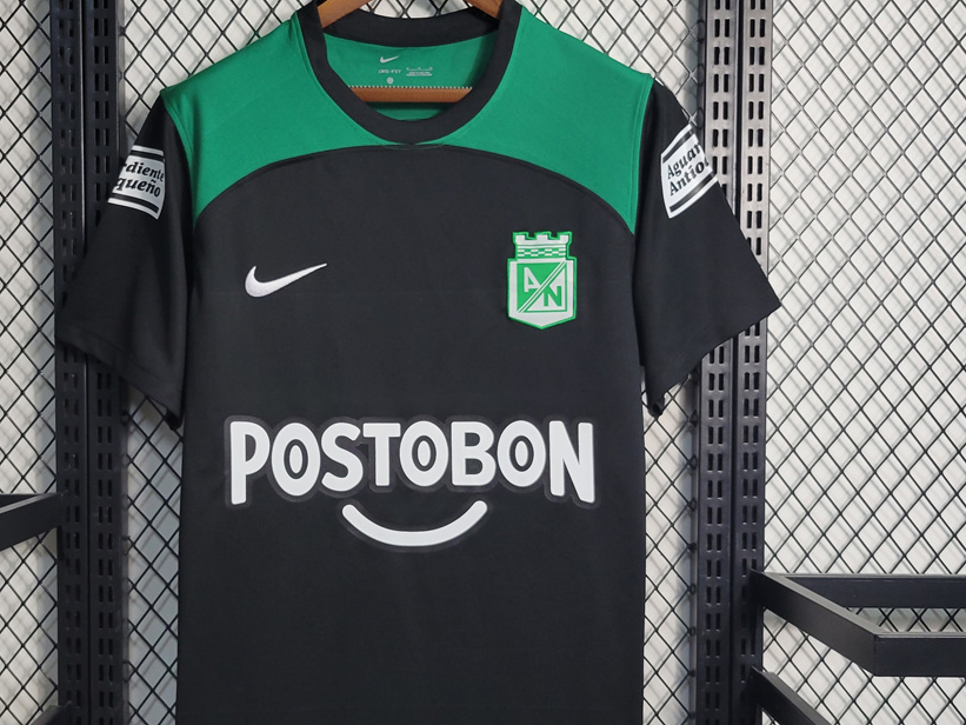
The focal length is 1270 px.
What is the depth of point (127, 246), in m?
1.062
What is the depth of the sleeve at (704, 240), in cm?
110.0
